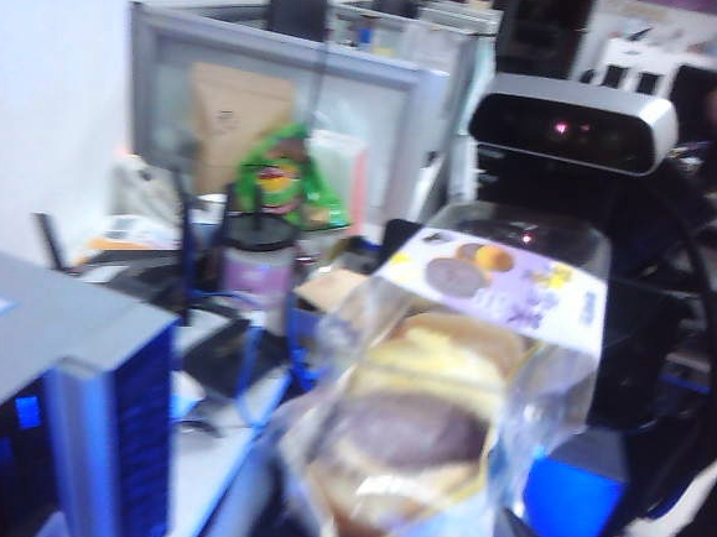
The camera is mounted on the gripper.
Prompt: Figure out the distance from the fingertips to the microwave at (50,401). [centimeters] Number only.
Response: 30.9

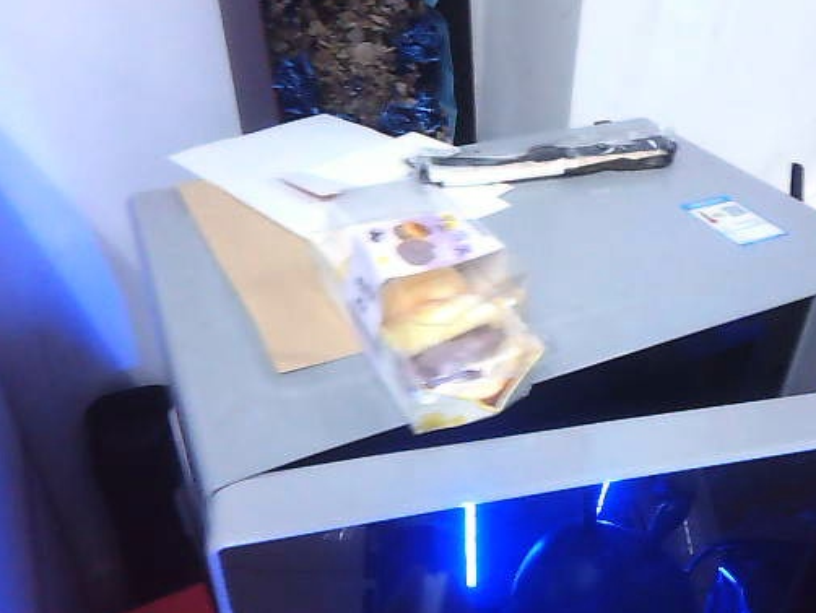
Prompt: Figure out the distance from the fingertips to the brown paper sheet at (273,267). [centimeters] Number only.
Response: 36.4

